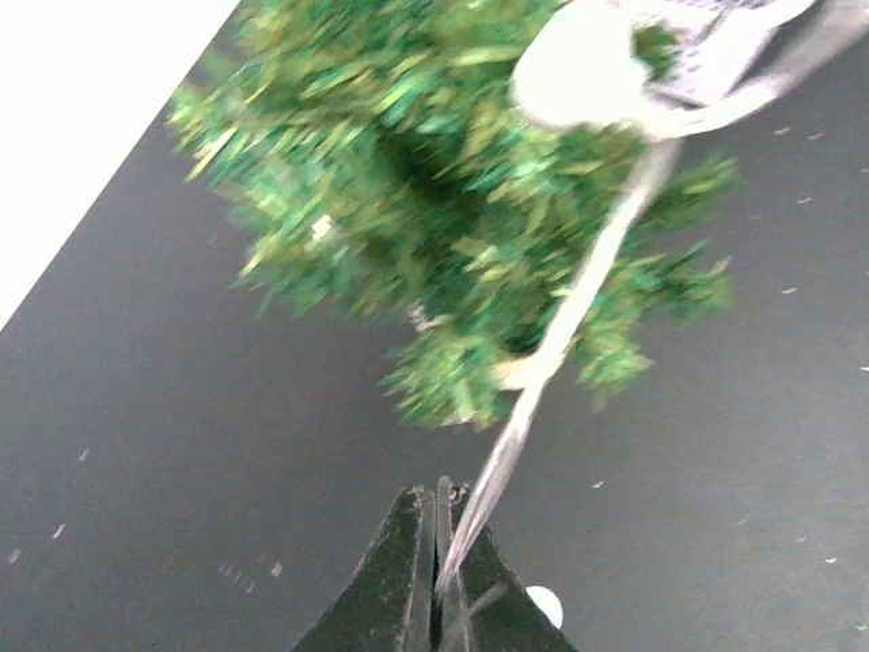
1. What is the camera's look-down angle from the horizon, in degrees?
Around 61°
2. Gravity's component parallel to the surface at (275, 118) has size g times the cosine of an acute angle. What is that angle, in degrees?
Around 59°
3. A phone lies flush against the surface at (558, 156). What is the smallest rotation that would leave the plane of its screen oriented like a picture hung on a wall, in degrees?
Around 26°
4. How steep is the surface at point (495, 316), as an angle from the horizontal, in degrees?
Around 61°
